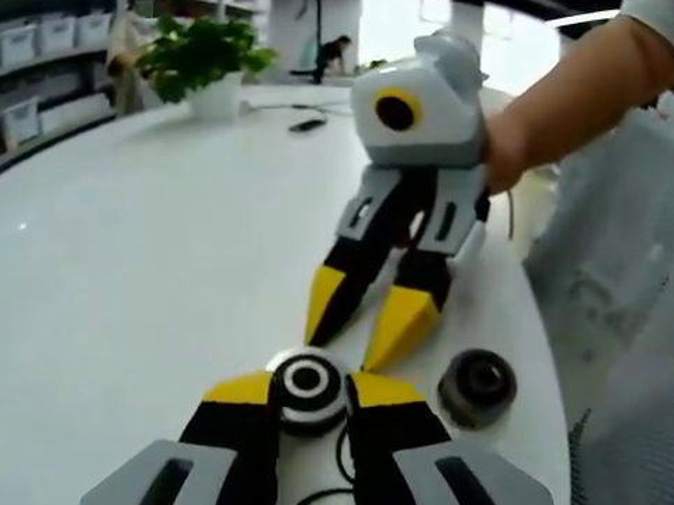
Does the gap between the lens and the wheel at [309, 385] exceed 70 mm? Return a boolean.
True
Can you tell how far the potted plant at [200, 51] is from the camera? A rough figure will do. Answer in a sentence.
The depth of the potted plant at [200, 51] is 516 mm.
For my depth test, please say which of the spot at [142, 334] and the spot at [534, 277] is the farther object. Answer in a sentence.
Of the spot at [142, 334] and the spot at [534, 277], the camera is farther from the spot at [534, 277].
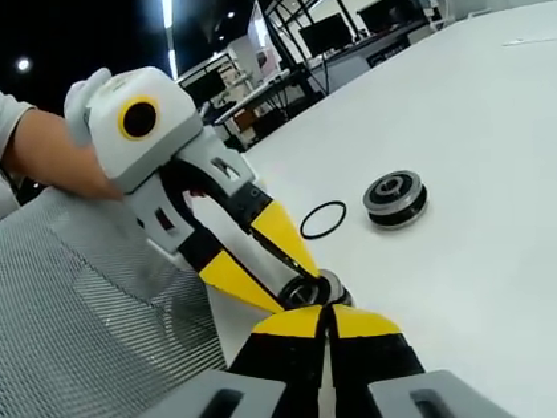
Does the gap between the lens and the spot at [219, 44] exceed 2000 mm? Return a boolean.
True
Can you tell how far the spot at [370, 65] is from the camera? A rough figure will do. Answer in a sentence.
The depth of the spot at [370, 65] is 1905 mm.
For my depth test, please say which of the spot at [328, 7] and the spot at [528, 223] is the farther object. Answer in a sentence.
Of the spot at [328, 7] and the spot at [528, 223], the camera is farther from the spot at [328, 7].
